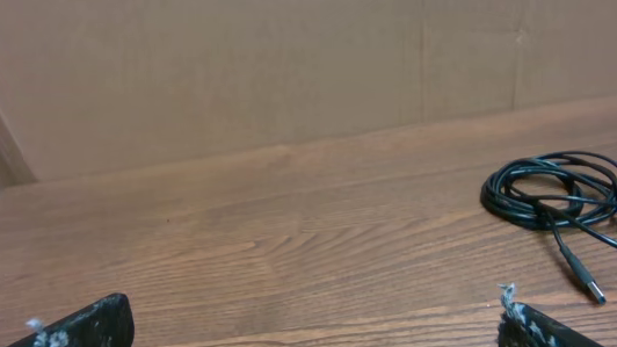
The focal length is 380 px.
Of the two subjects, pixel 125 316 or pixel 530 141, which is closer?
pixel 125 316

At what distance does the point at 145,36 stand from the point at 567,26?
0.62 metres

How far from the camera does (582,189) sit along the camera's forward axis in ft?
1.26

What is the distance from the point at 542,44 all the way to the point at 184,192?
0.57 meters

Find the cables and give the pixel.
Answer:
(552, 189)

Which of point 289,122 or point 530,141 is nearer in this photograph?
point 530,141

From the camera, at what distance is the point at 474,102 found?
0.60 m

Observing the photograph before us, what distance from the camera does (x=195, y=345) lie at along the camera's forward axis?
0.30m

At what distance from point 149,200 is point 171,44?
0.753ft

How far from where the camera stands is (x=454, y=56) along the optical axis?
57.0cm

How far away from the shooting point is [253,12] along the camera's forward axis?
0.55 m

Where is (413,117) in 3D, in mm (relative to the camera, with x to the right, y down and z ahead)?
(171, -91, 612)

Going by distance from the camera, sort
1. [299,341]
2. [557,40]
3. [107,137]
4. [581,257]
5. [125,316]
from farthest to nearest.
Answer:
[107,137] → [557,40] → [581,257] → [299,341] → [125,316]

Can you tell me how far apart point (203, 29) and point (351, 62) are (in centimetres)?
22.2

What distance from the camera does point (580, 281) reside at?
281 mm

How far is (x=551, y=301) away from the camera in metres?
0.28

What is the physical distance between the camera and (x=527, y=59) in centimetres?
57.1

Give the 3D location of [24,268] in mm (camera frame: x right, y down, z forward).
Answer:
(-325, 109, 436)
